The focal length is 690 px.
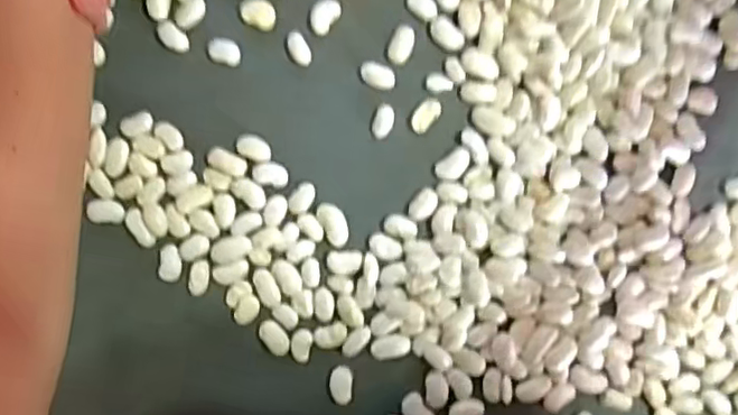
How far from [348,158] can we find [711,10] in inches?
9.02

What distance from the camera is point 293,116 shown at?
407 millimetres

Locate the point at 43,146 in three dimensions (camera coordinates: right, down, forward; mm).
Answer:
(-139, -26, 285)

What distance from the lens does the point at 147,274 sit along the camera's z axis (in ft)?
1.314

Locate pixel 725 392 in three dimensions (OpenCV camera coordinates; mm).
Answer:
(220, 115, 444)

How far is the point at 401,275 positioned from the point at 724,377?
209 millimetres

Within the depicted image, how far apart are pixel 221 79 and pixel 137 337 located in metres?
0.161

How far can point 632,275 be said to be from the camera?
43.3 centimetres

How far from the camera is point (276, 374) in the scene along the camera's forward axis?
0.410 meters

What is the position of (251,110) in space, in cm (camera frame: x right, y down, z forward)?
(-7.0, -5.7, 40.3)

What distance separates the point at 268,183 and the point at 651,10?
243 millimetres

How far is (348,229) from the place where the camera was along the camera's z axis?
0.412m

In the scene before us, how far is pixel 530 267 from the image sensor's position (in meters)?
0.426

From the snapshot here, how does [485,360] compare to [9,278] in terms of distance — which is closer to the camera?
[9,278]

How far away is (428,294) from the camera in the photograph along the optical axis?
413 millimetres

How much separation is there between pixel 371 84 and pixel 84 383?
0.795ft

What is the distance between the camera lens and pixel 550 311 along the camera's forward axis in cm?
42.4

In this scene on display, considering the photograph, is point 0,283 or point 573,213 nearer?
point 0,283

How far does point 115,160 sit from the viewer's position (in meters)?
0.395

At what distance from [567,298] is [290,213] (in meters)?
0.174
